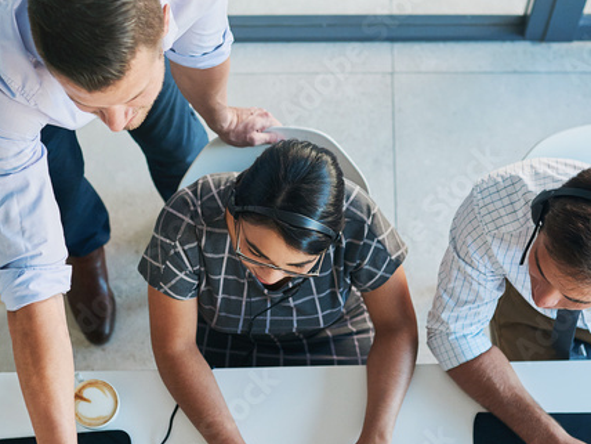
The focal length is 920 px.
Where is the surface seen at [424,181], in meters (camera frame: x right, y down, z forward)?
(0.39, -0.12, 2.78)

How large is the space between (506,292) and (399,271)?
1.31ft

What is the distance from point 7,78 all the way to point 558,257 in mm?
927

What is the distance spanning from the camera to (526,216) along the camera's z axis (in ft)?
5.61

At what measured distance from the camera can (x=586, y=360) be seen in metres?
1.84

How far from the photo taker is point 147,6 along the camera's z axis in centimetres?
123

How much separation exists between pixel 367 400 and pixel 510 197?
46cm

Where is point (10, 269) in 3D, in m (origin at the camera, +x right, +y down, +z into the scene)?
(-0.46, 0.08, 1.48)

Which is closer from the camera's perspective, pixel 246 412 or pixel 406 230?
pixel 246 412

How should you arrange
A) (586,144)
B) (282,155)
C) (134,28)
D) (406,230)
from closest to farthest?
(134,28), (282,155), (586,144), (406,230)

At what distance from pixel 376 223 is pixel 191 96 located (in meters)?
0.52

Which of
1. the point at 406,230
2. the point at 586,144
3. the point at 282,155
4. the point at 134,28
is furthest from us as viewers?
the point at 406,230

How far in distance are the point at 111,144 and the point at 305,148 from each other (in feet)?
4.49

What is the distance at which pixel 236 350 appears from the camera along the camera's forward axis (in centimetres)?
202

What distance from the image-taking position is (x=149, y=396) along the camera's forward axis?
68.9 inches

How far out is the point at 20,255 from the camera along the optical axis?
4.82 feet

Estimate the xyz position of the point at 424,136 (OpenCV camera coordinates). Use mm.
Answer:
(392, -259, 2842)

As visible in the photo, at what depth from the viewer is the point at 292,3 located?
9.68 feet

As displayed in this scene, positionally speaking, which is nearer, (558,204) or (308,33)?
(558,204)

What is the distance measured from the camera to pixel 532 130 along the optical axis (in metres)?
2.84

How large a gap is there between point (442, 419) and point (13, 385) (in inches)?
32.7

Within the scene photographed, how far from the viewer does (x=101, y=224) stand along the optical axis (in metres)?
2.42

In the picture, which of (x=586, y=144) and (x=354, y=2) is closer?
(x=586, y=144)
